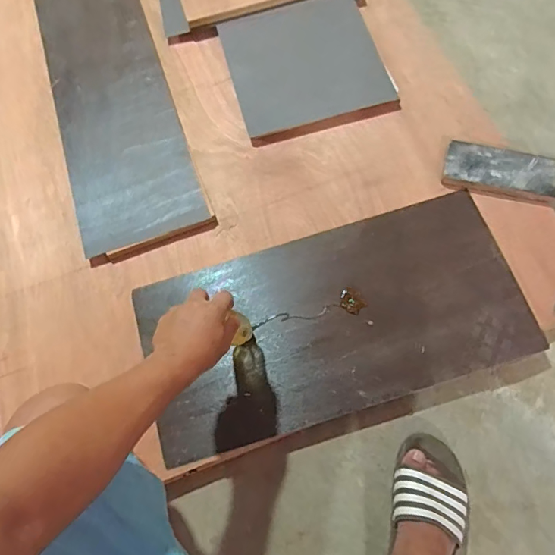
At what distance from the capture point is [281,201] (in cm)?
85.1

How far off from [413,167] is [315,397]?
1.543 ft

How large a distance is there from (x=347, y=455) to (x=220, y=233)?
44.2cm

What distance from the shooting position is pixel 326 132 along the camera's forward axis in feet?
2.948

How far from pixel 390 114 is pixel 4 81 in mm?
865

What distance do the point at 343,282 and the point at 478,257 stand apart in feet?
0.787

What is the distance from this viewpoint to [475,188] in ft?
2.697

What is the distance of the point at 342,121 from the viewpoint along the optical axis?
0.905 metres

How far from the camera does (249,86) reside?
0.931 m

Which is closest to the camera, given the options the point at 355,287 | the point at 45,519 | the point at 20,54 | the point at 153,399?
the point at 45,519

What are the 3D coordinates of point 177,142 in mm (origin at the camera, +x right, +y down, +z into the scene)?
(-199, -268, 878)

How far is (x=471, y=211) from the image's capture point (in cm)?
81.3

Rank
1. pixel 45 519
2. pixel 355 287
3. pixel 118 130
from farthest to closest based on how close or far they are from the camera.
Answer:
pixel 118 130, pixel 355 287, pixel 45 519

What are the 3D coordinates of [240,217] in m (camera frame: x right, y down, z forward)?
(-0.069, -0.114, 0.836)

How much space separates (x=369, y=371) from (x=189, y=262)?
1.204ft

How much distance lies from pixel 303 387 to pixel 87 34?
901 millimetres

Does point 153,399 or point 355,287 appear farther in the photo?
point 355,287

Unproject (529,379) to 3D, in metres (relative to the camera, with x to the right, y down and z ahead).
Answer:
(0.427, 0.172, 0.766)

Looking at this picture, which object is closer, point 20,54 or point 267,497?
point 267,497

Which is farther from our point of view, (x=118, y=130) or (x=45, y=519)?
(x=118, y=130)

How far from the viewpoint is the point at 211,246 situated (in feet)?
2.686

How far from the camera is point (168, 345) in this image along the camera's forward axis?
1.741 feet

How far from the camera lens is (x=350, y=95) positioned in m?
0.914
